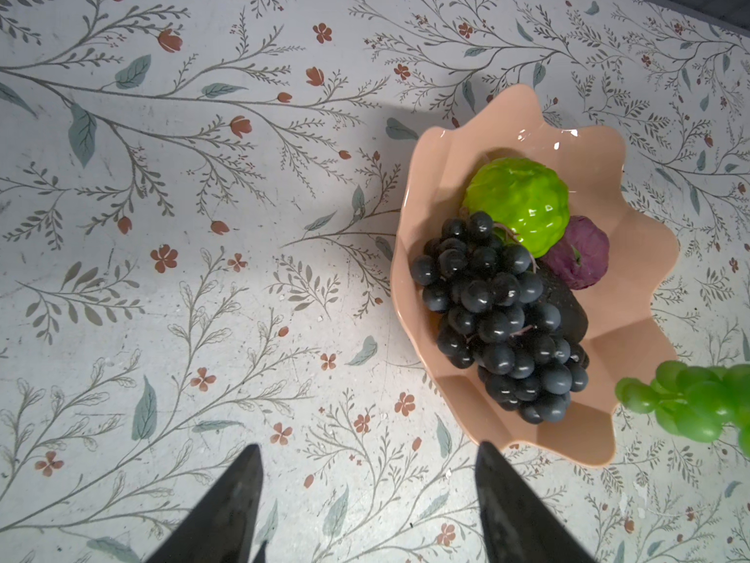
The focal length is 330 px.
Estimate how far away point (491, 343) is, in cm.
19.7
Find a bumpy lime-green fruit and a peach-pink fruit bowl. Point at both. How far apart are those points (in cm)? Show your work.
Bumpy lime-green fruit: pixel (518, 191), depth ~ 22.3 cm
Peach-pink fruit bowl: pixel (626, 343), depth ~ 27.1 cm
Offset in the image plane ~ 15.3 cm
Depth offset = 27.1 - 22.3 = 4.8 cm
Straight-line distance = sqrt(offset in the image plane**2 + depth offset**2) = sqrt(15.3**2 + 4.8**2) = 16.0 cm
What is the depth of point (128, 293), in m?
0.211
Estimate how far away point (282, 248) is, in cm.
24.3
